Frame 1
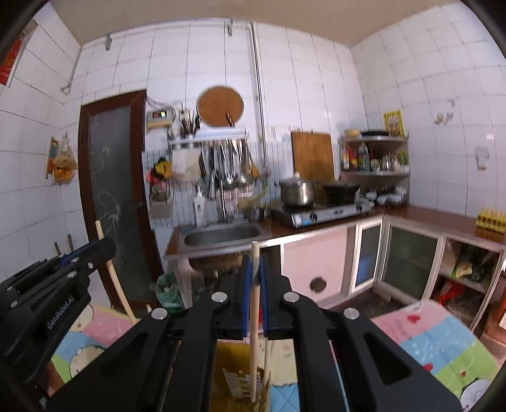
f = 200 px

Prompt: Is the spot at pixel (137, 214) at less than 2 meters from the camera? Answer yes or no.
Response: yes

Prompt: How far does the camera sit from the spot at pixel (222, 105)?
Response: about 1.36 meters

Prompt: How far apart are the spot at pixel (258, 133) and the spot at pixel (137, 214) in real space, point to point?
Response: about 1.16 meters

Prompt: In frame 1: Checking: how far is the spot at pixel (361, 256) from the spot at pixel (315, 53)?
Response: about 2.05 meters

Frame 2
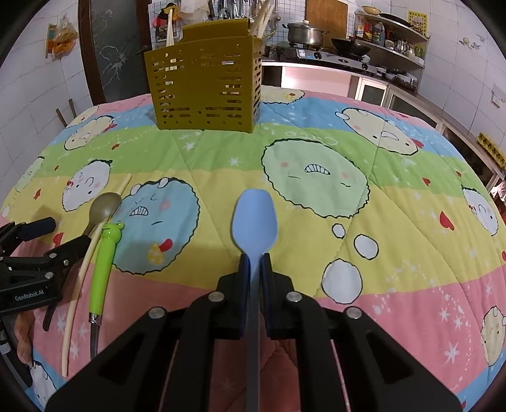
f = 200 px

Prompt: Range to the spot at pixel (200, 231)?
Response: about 0.14 meters

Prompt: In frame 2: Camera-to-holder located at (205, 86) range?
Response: about 0.21 meters

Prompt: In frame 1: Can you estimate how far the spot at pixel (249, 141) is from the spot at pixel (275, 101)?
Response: about 0.45 meters

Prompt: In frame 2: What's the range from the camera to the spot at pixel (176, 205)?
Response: about 0.16 meters

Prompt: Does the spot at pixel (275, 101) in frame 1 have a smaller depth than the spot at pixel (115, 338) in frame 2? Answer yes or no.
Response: no

